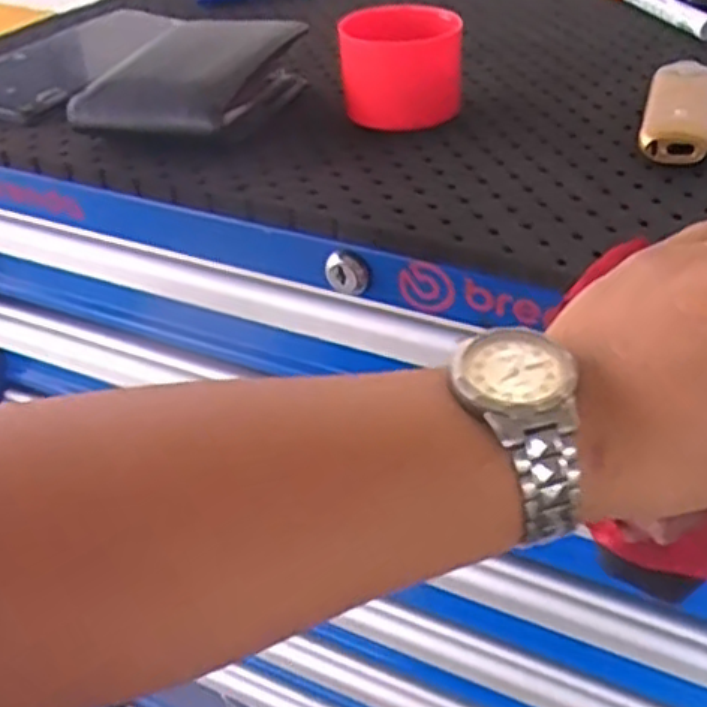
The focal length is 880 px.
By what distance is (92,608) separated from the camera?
0.247m

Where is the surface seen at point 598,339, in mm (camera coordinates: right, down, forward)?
(81, -5, 285)

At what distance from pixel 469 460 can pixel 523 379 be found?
0.033 metres

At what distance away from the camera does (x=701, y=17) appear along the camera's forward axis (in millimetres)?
542

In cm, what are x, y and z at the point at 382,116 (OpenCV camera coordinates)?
(1.5, -12.4, 45.1)

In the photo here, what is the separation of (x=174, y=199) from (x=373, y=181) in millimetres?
98

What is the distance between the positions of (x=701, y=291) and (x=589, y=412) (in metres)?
0.053

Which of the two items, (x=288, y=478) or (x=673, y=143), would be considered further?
(x=673, y=143)

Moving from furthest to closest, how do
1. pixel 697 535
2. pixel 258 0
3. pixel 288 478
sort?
pixel 258 0 > pixel 697 535 > pixel 288 478

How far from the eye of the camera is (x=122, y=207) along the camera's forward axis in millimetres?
447

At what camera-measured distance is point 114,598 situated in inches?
9.69

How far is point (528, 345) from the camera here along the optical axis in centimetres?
28.3

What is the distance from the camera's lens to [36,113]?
0.494m

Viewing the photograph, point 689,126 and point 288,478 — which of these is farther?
point 689,126

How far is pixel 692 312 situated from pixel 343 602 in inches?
5.57

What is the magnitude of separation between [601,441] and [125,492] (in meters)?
0.143

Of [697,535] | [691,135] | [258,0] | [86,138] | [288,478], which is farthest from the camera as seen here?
[258,0]

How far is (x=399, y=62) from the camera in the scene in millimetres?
434

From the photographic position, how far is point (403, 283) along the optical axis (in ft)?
1.254

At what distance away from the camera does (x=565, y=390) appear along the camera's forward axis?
267 mm

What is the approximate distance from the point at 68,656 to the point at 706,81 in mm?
395

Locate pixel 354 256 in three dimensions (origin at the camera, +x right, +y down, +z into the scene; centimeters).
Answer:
(0.1, -4.3, 38.9)

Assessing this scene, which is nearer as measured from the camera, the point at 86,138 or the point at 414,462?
the point at 414,462
